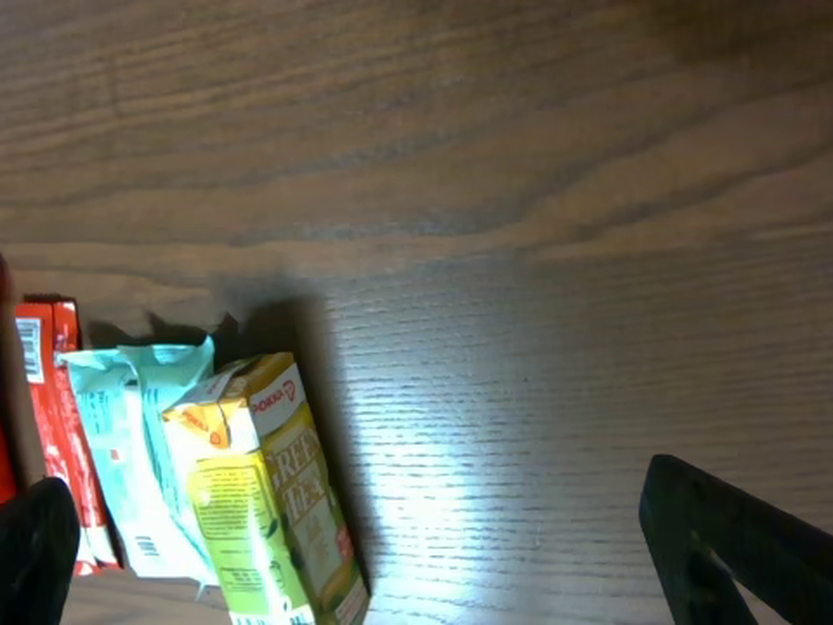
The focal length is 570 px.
What's the approach distance from the fingertips to the red snack packet @ column 45, row 322?
a: 18.0 centimeters
b: 26.5 centimeters
c: 12.2 centimeters
d: 39.0 centimeters
=> a: 18.0 centimeters
What's the fingertip-to-target distance if the target is the package @ column 250, row 460?
a: 12.2 centimeters
b: 6.0 centimeters
c: 8.6 centimeters
=> a: 12.2 centimeters
Along the direction of approach, how far does the pale green packet @ column 131, row 381 lie ahead of the tips?
a: 3.4 centimeters
b: 14.4 centimeters
c: 7.0 centimeters
=> b: 14.4 centimeters
Say whether the arm needs to shift left or right to align with the pale green packet @ column 131, row 381.
a: right
b: left
=> b: left
The red snack packet @ column 45, row 322: left or right of the hand?
a: left
b: right
=> a: left
